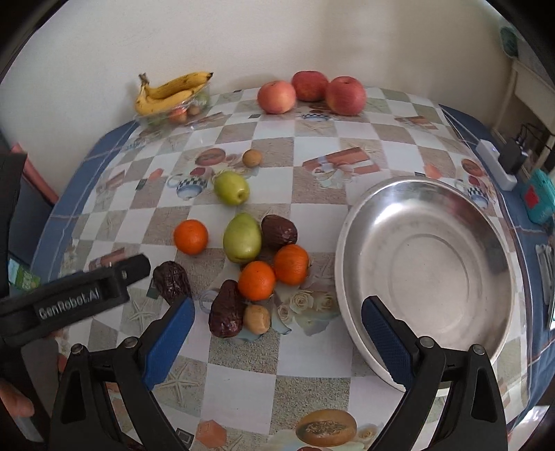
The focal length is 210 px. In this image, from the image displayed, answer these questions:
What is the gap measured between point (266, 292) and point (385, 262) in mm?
121

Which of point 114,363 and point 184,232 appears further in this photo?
point 184,232

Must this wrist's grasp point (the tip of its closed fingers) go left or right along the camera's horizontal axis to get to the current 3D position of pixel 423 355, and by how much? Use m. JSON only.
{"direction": "right", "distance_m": 0.054}

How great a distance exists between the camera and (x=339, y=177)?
9.82 inches

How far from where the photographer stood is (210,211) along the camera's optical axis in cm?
25.3

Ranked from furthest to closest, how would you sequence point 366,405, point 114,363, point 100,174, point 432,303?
point 100,174 → point 432,303 → point 366,405 → point 114,363

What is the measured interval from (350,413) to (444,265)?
0.18 meters

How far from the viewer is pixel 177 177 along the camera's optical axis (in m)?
0.29

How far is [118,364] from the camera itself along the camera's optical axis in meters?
0.05

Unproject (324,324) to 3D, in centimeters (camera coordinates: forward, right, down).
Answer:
(17.5, 4.3, 7.6)

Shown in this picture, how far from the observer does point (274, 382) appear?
0.15m

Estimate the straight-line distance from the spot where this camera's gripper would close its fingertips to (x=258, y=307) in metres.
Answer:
0.05

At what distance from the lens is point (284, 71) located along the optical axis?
38.7 centimetres

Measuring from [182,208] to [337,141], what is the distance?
0.23 meters

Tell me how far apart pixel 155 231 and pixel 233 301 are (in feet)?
0.52

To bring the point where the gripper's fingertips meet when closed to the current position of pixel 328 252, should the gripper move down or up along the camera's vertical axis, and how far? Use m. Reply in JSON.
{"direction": "up", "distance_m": 0.022}

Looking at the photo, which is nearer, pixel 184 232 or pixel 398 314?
pixel 398 314

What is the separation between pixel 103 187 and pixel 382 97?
626 millimetres

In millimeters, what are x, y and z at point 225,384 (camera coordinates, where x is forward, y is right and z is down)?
(156, -46, 132)

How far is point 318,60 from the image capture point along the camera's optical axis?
349 mm

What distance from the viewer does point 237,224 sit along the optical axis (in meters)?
0.20

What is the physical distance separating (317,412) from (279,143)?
32.6cm

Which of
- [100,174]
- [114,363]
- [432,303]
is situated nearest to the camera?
[114,363]

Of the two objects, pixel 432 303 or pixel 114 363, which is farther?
pixel 432 303

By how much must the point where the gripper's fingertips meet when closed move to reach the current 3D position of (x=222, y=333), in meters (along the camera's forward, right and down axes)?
(0.030, -0.046, 0.042)

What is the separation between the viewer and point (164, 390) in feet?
0.50

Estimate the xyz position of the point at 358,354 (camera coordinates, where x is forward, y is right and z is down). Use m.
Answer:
(0.157, 0.072, 0.101)
